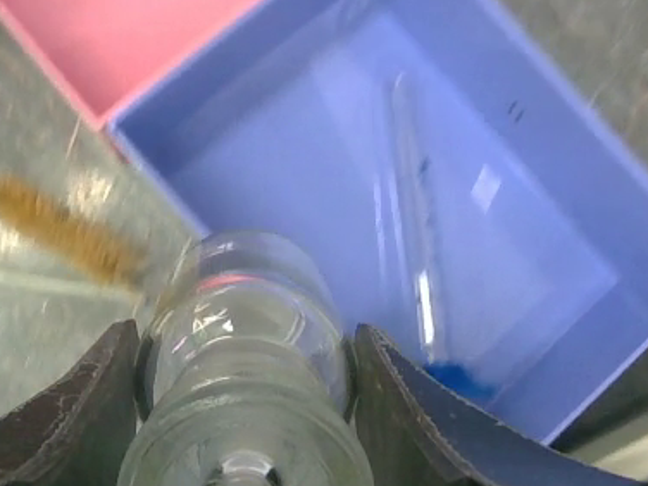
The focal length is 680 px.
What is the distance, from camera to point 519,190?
0.38 metres

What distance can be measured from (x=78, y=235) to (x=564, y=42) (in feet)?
0.94

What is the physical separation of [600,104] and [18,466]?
15.16 inches

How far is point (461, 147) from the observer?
373 millimetres

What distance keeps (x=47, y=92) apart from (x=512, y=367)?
0.935 feet

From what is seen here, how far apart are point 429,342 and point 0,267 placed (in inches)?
8.83

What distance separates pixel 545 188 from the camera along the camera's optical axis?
1.227 ft

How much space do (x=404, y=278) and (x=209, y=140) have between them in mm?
125

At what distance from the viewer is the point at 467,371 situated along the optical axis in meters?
0.36

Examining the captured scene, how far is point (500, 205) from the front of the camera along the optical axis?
373 millimetres

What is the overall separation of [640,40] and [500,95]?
116 millimetres

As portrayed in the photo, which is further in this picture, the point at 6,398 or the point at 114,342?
the point at 6,398

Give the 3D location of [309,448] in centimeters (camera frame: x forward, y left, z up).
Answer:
(10.4, 0.2, -3.2)

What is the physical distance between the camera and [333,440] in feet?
0.34

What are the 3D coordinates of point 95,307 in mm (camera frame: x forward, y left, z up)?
(336, 117, -33)

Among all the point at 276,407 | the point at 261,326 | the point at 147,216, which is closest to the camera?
the point at 276,407

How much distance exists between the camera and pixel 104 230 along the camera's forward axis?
0.34m

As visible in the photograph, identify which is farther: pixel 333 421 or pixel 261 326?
pixel 261 326

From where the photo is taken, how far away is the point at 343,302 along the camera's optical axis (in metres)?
0.35

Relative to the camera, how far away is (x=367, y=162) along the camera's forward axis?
364 mm

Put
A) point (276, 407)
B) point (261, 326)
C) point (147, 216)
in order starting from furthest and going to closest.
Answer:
point (147, 216) > point (261, 326) > point (276, 407)

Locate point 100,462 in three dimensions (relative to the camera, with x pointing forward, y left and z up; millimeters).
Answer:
(92, 31, -31)

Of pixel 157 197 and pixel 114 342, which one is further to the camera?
pixel 157 197
